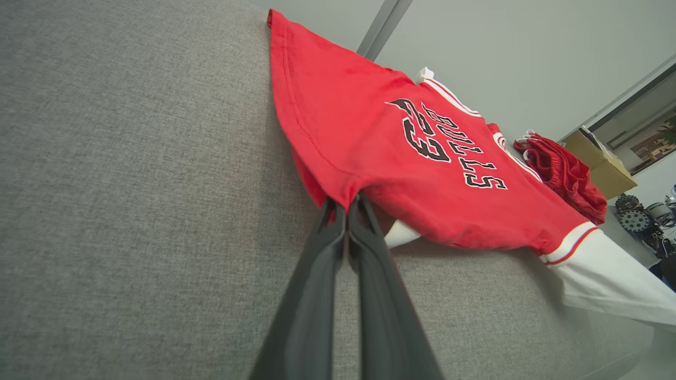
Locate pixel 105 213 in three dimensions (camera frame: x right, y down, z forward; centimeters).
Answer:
(-10.9, 1.5, 11.6)

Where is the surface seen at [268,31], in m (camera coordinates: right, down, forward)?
(-0.080, -0.171, 0.290)

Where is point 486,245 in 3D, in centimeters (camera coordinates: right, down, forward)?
(12.3, 5.3, 21.2)

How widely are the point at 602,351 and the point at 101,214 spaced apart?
0.47 m

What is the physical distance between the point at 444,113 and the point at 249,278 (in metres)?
0.35

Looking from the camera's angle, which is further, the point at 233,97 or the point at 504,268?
the point at 504,268

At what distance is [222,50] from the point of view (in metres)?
0.22

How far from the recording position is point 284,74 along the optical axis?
233 mm

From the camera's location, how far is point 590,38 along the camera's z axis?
755mm

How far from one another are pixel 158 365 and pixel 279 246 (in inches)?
2.86

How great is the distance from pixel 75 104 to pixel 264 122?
0.11 meters

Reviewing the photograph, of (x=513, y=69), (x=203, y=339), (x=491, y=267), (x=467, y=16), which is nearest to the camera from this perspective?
(x=203, y=339)

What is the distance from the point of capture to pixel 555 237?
25.4 cm

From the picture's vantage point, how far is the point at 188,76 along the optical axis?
18.4 centimetres

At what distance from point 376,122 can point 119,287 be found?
0.22m

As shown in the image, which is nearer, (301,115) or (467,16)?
(301,115)

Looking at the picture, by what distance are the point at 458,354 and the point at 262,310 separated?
0.14 m

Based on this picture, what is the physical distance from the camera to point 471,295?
20.2 cm

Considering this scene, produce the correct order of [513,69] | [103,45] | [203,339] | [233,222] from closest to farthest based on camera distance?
[203,339] → [233,222] → [103,45] → [513,69]

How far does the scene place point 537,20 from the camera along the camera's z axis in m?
0.70

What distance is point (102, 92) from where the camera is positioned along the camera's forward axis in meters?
0.15

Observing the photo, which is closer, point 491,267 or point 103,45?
point 103,45

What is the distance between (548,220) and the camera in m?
0.28
